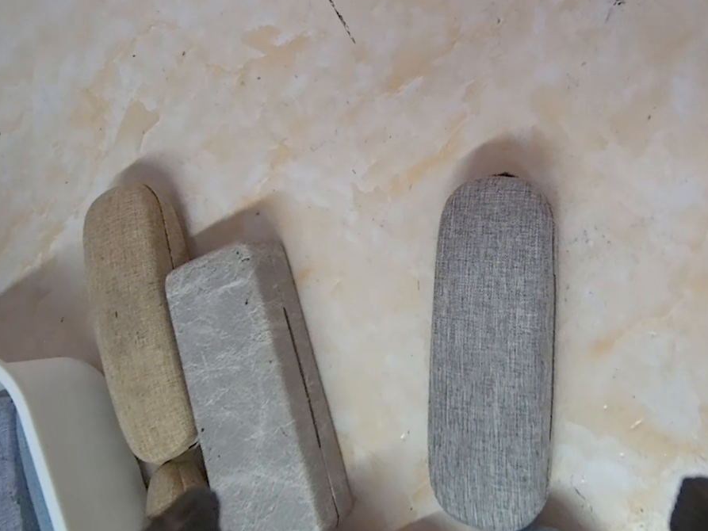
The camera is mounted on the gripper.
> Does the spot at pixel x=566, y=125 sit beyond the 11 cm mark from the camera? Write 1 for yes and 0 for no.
1
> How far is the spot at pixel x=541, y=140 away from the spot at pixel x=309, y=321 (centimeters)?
17.2 cm.
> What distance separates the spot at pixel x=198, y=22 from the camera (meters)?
0.380 m.
